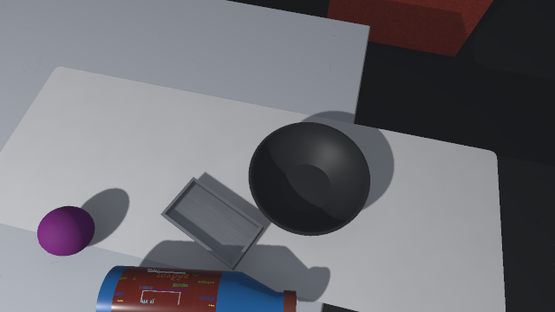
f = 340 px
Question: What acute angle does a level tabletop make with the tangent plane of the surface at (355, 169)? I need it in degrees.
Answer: 55°

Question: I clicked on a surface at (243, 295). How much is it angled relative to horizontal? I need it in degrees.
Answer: 29°

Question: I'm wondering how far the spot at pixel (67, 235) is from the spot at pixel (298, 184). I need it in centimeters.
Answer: 27 centimetres

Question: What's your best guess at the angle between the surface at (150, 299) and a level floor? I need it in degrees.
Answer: 3°

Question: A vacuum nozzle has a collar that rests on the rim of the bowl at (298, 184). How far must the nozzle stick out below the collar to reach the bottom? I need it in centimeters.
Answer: 4 centimetres

